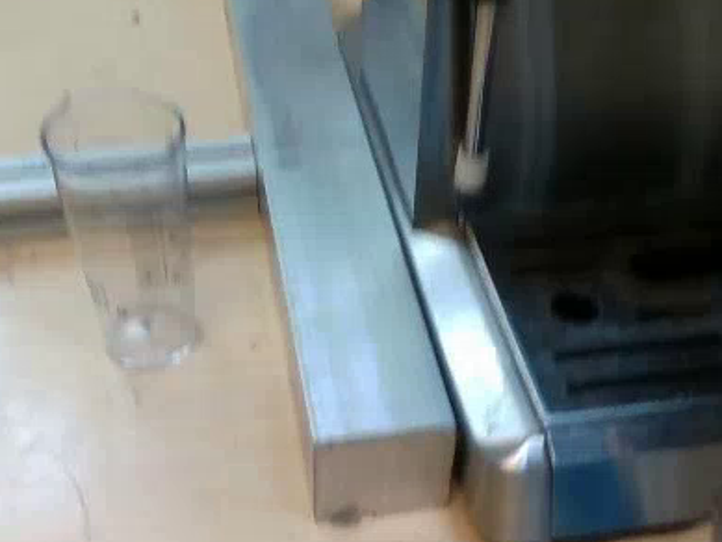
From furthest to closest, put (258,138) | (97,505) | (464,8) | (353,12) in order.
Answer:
(353,12)
(258,138)
(97,505)
(464,8)

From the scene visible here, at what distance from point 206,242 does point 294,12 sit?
142 mm

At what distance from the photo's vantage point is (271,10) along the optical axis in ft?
1.960

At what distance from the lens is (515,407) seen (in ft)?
1.283

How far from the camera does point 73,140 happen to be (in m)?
0.424

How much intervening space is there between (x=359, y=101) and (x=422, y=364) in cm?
17.4

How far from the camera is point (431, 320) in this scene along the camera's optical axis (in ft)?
1.404

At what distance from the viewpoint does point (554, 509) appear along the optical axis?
0.386 metres

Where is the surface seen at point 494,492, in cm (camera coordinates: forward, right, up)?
(38.5, 4.6, -7.6)

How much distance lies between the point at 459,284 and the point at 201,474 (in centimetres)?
12.5

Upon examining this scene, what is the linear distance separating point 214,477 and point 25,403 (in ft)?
0.295

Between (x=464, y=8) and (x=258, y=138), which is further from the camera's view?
(x=258, y=138)

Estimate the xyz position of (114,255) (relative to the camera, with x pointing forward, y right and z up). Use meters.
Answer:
(0.424, -0.093, 0.006)

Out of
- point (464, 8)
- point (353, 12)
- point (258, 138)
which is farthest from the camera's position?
point (353, 12)

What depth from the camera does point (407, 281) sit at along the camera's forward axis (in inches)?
17.49

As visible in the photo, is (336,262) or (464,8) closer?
(464,8)

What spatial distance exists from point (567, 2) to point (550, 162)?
0.071 m

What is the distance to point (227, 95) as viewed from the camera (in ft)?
2.049

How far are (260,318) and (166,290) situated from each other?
62mm

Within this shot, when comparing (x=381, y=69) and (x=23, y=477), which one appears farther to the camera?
(x=381, y=69)

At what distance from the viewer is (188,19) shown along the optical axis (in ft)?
2.244

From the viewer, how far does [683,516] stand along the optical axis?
1.325 feet

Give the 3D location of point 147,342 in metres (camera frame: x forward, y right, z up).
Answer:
(0.464, -0.089, -0.030)
